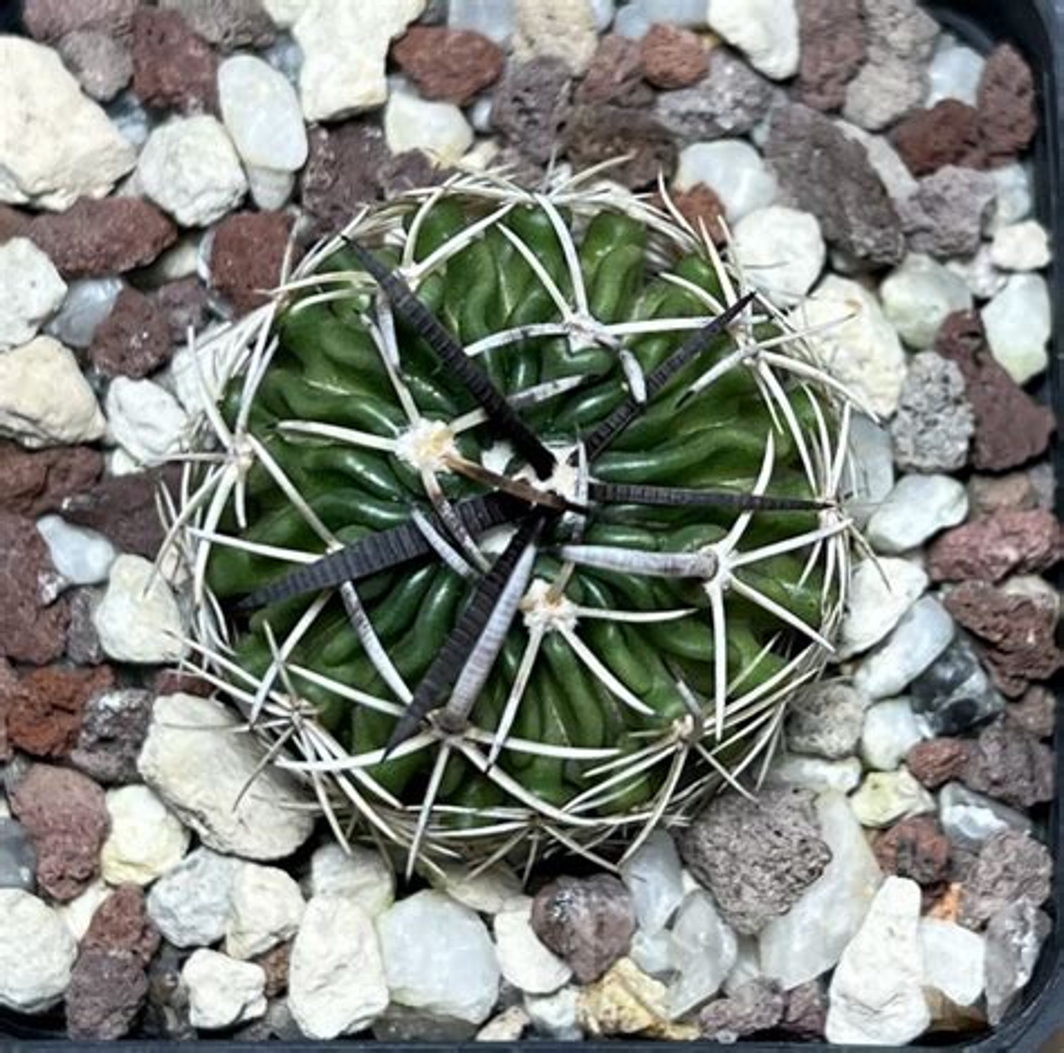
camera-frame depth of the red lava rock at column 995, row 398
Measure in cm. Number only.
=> 21.2
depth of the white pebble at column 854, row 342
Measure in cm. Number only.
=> 21.2
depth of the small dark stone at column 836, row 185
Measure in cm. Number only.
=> 21.4
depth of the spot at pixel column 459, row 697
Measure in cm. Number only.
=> 17.7
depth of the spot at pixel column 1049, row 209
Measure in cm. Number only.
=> 21.5
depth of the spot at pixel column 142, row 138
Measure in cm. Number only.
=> 21.6
